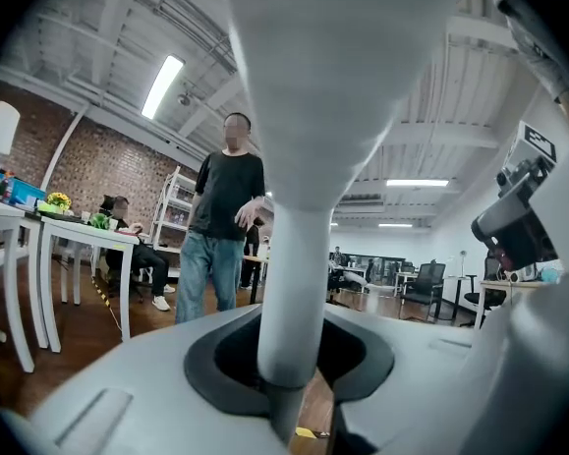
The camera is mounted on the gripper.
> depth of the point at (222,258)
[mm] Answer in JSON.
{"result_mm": 855}
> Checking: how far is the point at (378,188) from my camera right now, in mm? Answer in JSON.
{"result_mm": 3310}
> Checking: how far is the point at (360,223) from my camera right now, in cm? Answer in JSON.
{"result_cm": 508.6}
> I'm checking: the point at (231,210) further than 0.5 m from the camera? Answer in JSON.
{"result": true}
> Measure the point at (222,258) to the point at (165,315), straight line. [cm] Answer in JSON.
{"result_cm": 112.3}
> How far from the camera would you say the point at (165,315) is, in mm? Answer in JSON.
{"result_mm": 1125}
